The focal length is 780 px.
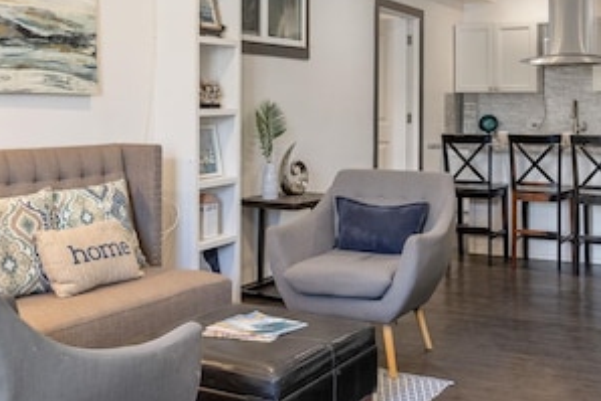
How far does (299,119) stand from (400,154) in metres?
2.11

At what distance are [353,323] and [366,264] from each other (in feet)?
2.07

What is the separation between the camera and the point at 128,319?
299 cm

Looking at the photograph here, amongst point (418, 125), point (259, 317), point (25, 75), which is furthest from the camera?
point (418, 125)

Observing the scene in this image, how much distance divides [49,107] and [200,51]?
1059 millimetres

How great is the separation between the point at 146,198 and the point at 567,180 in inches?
146

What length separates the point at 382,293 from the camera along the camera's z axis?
3.49 meters

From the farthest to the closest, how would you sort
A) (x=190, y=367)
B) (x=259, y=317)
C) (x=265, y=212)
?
(x=265, y=212)
(x=259, y=317)
(x=190, y=367)

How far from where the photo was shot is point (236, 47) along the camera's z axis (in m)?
4.51

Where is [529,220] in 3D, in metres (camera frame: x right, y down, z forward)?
(1.87, 0.16, 6.34)

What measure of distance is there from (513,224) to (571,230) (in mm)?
447

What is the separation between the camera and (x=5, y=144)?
3552 mm

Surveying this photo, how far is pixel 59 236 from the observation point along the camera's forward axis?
314cm

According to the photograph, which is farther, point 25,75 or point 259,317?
point 25,75

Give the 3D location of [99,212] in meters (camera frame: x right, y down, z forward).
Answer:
(-0.84, 0.04, 3.40)

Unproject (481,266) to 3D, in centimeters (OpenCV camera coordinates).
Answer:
(138, 50, 599)

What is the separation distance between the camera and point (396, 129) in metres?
7.50

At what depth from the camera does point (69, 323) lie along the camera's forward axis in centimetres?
276

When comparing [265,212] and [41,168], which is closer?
[41,168]

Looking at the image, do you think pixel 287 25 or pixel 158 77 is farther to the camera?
pixel 287 25

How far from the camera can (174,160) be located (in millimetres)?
4234

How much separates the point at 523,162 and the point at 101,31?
12.2 ft

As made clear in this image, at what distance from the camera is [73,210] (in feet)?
10.9
